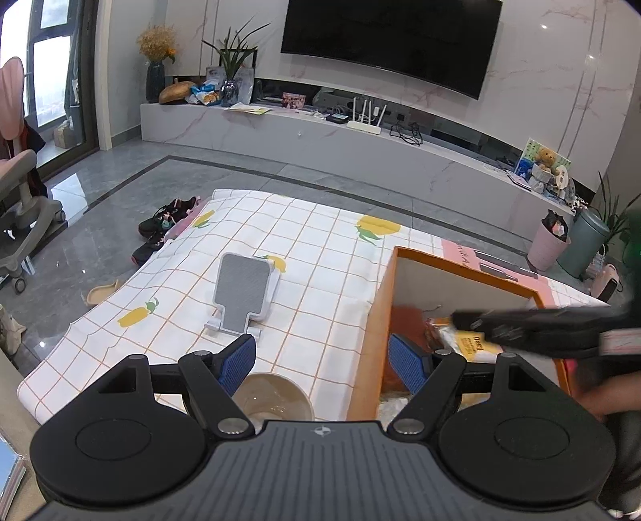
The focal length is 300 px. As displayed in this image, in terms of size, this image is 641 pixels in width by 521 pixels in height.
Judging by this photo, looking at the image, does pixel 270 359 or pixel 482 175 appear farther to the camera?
pixel 482 175

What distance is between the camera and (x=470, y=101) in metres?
1.43

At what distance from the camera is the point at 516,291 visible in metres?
0.32

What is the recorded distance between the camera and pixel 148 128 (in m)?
1.77

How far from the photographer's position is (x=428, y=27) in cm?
115.2

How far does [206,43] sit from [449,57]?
1571mm

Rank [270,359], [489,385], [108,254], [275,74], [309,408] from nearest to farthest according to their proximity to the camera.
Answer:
[489,385] < [309,408] < [270,359] < [108,254] < [275,74]

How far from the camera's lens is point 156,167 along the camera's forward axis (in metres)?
1.51

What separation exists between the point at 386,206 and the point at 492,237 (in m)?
0.66

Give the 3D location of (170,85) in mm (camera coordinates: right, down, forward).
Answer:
(-1050, -1256, 1597)

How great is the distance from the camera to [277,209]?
0.54 meters

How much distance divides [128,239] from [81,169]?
1.06 meters

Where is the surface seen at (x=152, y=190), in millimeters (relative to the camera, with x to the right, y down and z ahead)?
(-863, -391, 1313)

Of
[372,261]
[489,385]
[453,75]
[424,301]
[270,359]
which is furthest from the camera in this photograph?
[453,75]

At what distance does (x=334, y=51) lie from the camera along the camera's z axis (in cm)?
138.1

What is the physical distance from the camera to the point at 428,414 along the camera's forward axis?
63mm

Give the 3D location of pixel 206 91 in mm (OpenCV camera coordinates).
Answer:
(-762, -1154, 1624)

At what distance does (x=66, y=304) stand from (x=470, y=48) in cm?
216.3

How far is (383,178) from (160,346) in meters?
1.58

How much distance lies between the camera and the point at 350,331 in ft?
1.18

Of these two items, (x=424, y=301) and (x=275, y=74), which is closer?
(x=424, y=301)

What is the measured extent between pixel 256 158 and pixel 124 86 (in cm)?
126.3

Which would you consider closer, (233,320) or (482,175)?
(233,320)
